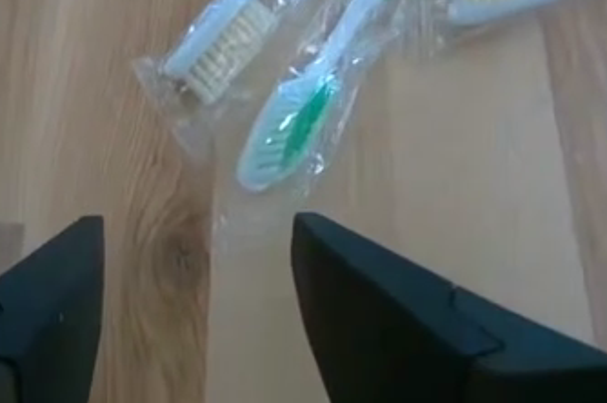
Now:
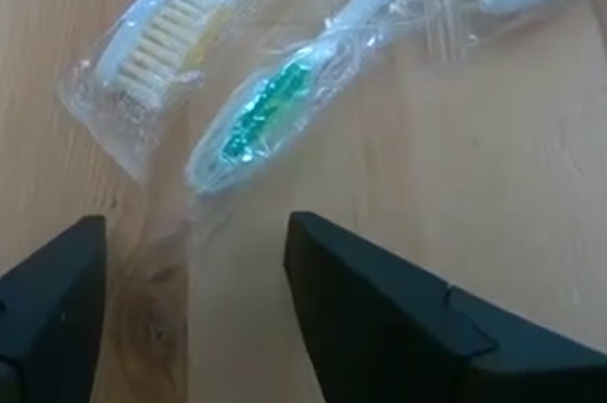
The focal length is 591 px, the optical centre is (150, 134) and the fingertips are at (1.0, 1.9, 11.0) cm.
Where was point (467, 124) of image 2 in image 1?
[433, 111]
